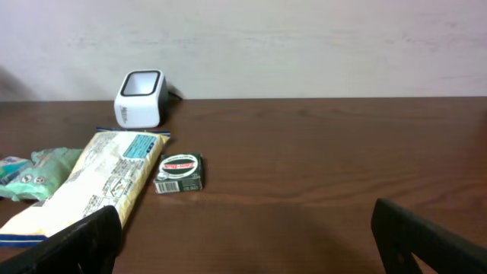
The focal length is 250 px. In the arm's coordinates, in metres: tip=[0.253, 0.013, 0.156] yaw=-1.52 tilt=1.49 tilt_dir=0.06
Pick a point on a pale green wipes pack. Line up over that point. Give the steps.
Pale green wipes pack: at (39, 180)
Where the gripper would land: below the image
Error right in the image ≈ -0.275 m
Error up in the image ≈ 0.186 m
Image right, in the arm's axes = (cos(yaw), sin(yaw)) = (cos(-1.52), sin(-1.52)) = (0.051, -0.999)
Image up, in the arm's axes = (-sin(yaw), cos(yaw)) = (0.999, 0.051)
Move = error right × image right + error up × image up = -0.275 × (0.051, -0.999) + 0.186 × (0.999, 0.051) = (0.172, 0.284) m
New position = tip + move = (0.253, 0.013) + (0.172, 0.284) = (0.425, 0.297) m
Distance to move = √(0.172² + 0.284²) = 0.332 m
Lined up before the move (within 0.02 m)? 0.332 ≥ 0.02, so no
